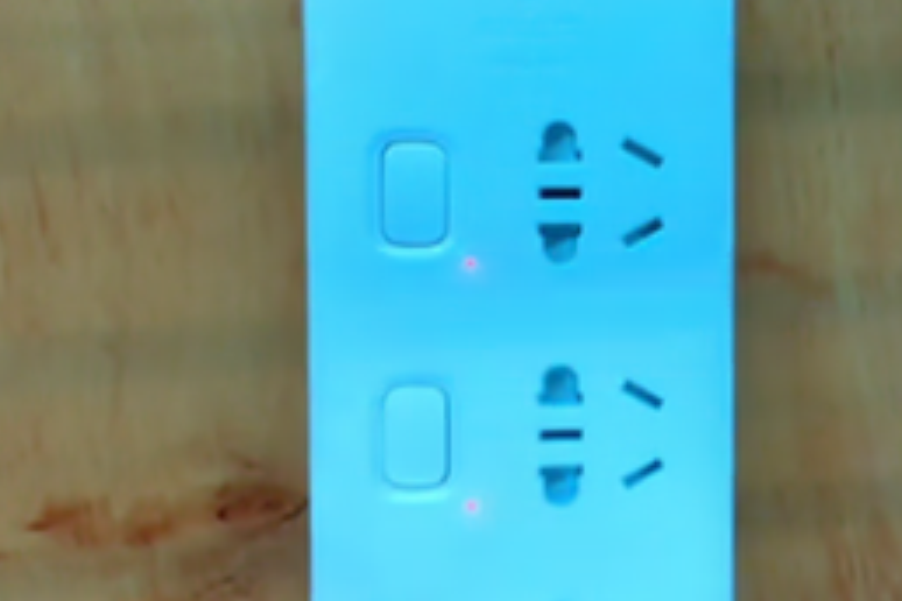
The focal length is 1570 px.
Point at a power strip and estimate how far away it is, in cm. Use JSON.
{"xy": [519, 19], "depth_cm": 27.2}
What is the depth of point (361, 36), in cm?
27.1
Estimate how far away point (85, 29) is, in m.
0.295
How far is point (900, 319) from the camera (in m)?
0.308
